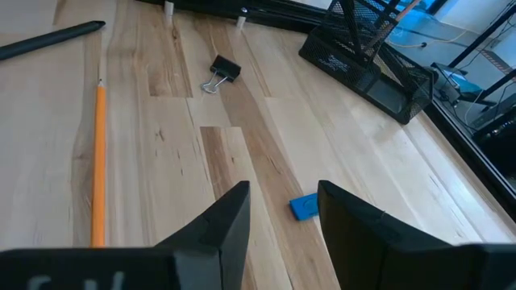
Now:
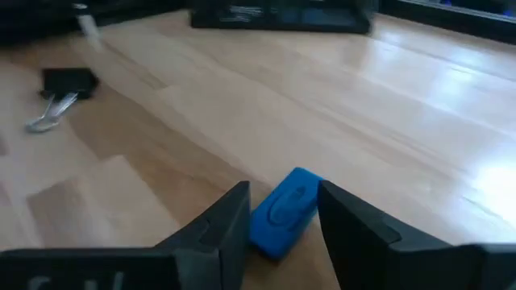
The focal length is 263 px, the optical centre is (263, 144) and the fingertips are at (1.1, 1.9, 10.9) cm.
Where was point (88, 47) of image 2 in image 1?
[235, 37]
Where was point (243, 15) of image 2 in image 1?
[334, 65]
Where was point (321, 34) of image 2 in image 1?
[374, 108]
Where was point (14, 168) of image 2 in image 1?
[195, 108]
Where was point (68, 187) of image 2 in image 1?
[216, 131]
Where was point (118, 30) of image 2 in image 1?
[254, 30]
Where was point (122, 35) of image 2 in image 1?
[256, 38]
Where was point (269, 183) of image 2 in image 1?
[302, 189]
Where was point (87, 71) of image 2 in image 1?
[239, 68]
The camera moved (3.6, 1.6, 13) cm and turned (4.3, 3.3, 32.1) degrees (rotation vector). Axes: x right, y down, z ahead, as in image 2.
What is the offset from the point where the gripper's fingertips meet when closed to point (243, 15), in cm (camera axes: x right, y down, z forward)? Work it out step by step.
Same point in image 1: (334, 65)
Lens distortion: small
Without the rotation = (334, 65) rotated by (-4.3, -3.3, -32.1) degrees = (272, 65)
Parallax in y = 65 - 15 = 50 px
Pixels from centre = 65 - 144 = -79 px
Depth = (focal length · move down - pixels from centre · move ahead) / parallax = (263 · 1.6 - (-79) · 13) / 50 = (420.8 - (-1027)) / 50 = 1447.8 / 50 = 29.0 cm
Right of the camera ≈ -2.2 cm
Down from the camera ≈ -14.4 cm
From the fingertips = (right, down, depth) - fingertips = (-2.2, -14.4, 29.0) - (1.1, 1.9, 10.9) = (-3.3, -16.3, 18.1) cm
Would the fingertips close on that exact spot? no
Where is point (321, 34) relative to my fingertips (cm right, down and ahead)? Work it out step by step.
Same point in image 1: (374, 108)
Lens distortion: small
Without the rotation = (374, 108) rotated by (-4.3, -3.3, -32.1) degrees = (327, 80)
Parallax in y = 80 - 34 = 46 px
Pixels from centre = 80 - 144 = -64 px
Depth = (focal length · move down - pixels from centre · move ahead) / parallax = (263 · 1.6 - (-64) · 13) / 46 = (420.8 - (-832)) / 46 = 1252.8 / 46 = 27.2 cm
Right of the camera = (x - centre x) · depth / focal length = (321 - 263) · 27.2 / 263 = 6.0 cm
Down from the camera = (y - centre y) · depth / focal length = (34 - 144) · 27.2 / 263 = -11.4 cm
From the fingertips = (right, down, depth) - fingertips = (6.0, -11.4, 27.2) - (1.1, 1.9, 10.9) = (4.9, -13.3, 16.3) cm
Would the fingertips close on that exact spot? no
